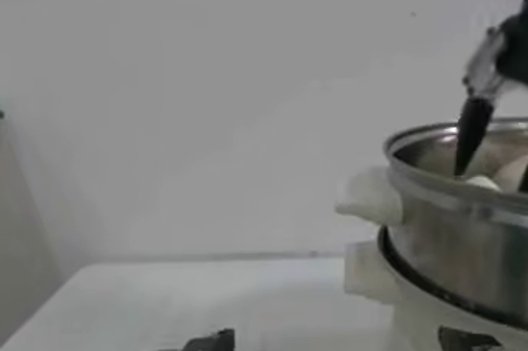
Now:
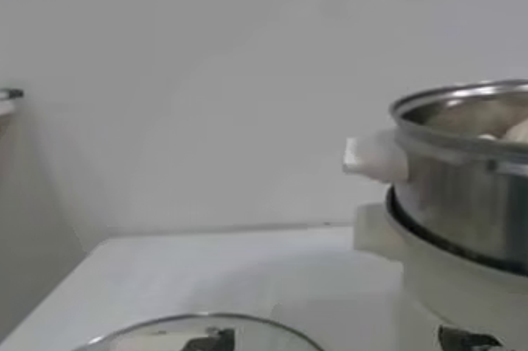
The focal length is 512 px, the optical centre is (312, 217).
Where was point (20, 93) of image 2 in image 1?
[1, 115]
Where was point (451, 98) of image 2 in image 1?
[444, 134]
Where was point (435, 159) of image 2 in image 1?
[429, 203]
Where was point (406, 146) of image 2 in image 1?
[399, 186]
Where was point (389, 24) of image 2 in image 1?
[379, 55]
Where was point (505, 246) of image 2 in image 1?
[501, 296]
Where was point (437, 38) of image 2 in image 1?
[427, 70]
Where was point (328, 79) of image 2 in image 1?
[318, 109]
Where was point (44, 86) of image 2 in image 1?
[27, 108]
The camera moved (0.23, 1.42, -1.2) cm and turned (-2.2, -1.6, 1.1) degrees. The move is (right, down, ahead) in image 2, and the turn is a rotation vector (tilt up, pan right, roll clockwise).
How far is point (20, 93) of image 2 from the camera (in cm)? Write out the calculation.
Match in image 1: (1, 115)
Lens distortion: small
With the camera's turn undone = (1, 115) rotated by (2.2, 1.6, -1.1) degrees = (16, 102)
Disparity in y = 102 - 93 = 9 px, too small to triangulate
Depth ≈ 70.4 cm
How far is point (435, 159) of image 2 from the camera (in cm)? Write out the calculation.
Match in image 1: (429, 203)
Lens distortion: small
With the camera's turn undone = (429, 203) rotated by (2.2, 1.6, -1.1) degrees = (444, 181)
Disparity in y = 181 - 159 = 22 px
Pixels from centre = 181 - 217 = -36 px
Depth = (focal length · move down - pixels from centre · move ahead) / disparity = (512 · 1.42 - (-36) · (-1.2)) / 22 = (727.04 - 43.2) / 22 = 683.84 / 22 = 31.1 cm
